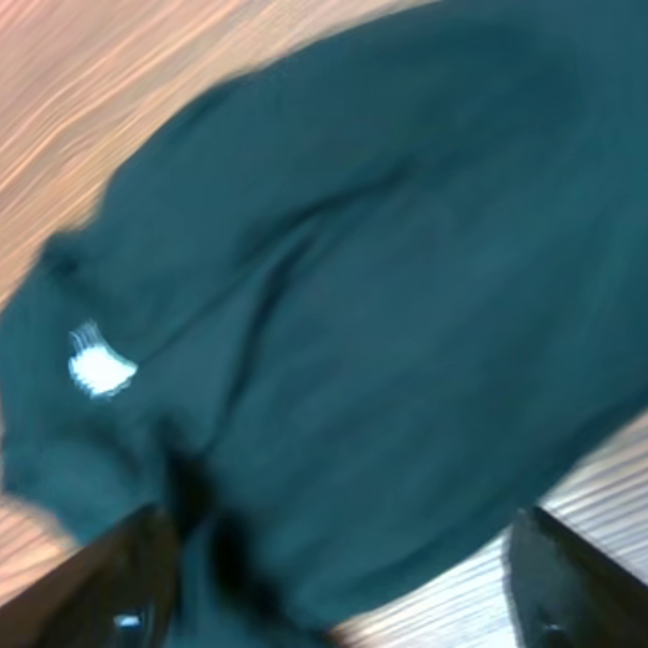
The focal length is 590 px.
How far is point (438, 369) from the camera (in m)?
0.272
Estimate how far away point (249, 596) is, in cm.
29.3
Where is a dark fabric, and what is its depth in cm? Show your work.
Location: (438, 240)
Edge pixels: (272, 65), (586, 450)
Span in pixels = sqrt((586 - 272)^2 + (450 - 65)^2) = 497 px
Real span ≈ 24.0 cm
Distance = focal length * real span / span in pixels = 590 * 24.0 / 497 = 28.5 cm
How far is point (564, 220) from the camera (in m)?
0.252
